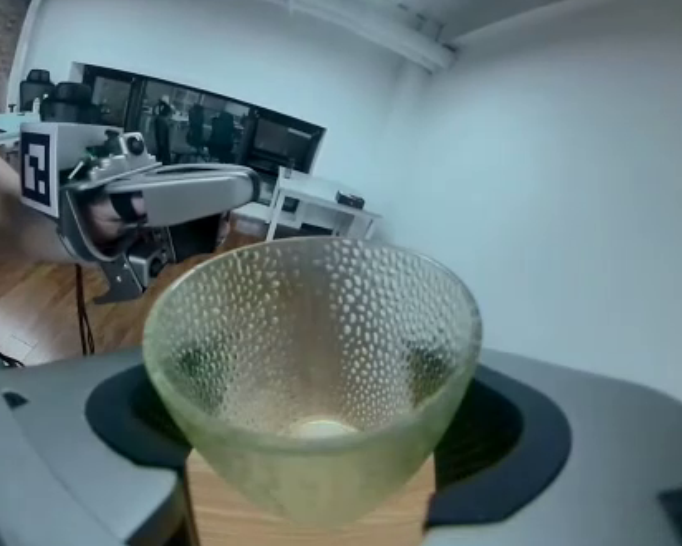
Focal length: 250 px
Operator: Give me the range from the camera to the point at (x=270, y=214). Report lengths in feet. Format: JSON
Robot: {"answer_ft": 10.7}
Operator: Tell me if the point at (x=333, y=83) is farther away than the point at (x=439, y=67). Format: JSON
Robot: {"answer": true}
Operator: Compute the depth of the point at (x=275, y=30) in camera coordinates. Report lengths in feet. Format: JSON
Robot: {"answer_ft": 6.3}
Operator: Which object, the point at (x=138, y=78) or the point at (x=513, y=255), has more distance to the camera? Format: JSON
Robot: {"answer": "point at (x=138, y=78)"}
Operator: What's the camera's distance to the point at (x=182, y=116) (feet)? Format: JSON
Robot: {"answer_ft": 7.8}
